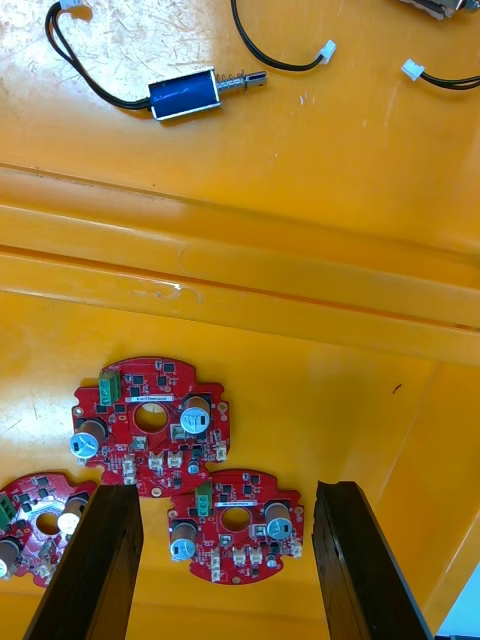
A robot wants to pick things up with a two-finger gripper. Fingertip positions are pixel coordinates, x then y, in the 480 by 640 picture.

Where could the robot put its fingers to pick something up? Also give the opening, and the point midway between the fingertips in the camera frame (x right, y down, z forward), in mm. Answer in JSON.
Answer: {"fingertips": [[172, 50], [183, 146]], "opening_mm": 39, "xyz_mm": [-23, -94, 175]}

